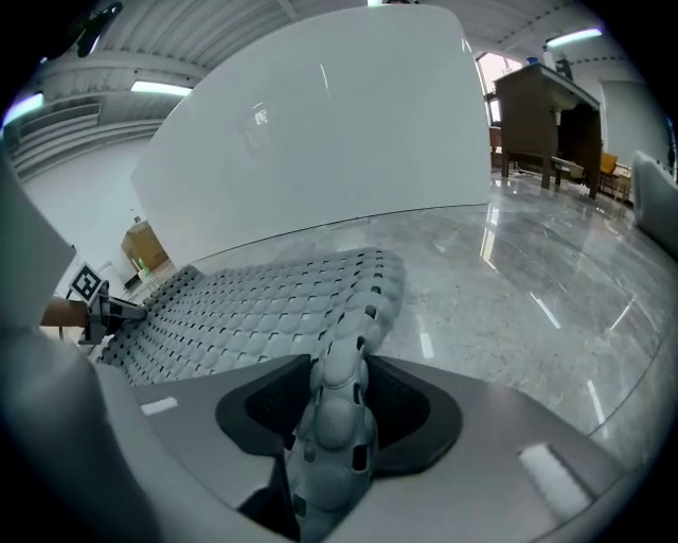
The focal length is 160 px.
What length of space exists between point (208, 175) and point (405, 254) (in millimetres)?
558

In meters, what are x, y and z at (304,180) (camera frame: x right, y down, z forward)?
(-0.082, -0.222, 0.347)

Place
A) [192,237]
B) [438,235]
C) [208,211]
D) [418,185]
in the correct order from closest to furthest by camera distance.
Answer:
[438,235], [418,185], [208,211], [192,237]

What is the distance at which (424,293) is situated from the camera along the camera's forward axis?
0.482ft

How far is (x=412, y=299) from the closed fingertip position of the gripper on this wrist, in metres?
0.094

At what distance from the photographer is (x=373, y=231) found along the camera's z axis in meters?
0.300

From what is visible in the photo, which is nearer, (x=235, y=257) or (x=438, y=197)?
(x=438, y=197)

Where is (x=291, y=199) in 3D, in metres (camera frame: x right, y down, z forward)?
(-0.120, -0.188, 0.377)

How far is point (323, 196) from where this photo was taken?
1.197 ft

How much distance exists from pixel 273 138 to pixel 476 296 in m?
0.468

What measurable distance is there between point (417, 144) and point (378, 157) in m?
0.091

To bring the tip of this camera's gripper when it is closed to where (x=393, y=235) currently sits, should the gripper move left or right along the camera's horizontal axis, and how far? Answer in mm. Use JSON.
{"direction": "right", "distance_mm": 100}

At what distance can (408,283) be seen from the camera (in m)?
0.164

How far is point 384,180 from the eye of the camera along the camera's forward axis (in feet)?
1.069

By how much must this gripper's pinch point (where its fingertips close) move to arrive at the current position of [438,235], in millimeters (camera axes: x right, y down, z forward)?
(165, -114, 124)

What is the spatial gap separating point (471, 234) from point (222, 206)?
615mm

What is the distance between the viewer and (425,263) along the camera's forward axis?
0.183 m

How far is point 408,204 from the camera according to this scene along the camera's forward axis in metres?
0.348

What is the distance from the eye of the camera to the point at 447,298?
0.439ft

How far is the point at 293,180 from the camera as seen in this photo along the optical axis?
348mm

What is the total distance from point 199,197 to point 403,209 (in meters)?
0.611

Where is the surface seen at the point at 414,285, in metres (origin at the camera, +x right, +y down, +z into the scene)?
(0.079, 0.012, 0.158)

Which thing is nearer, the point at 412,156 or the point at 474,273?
the point at 474,273

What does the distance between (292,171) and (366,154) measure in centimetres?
17.2

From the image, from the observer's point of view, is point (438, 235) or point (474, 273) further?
point (438, 235)

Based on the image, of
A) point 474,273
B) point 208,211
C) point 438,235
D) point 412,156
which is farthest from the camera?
point 208,211
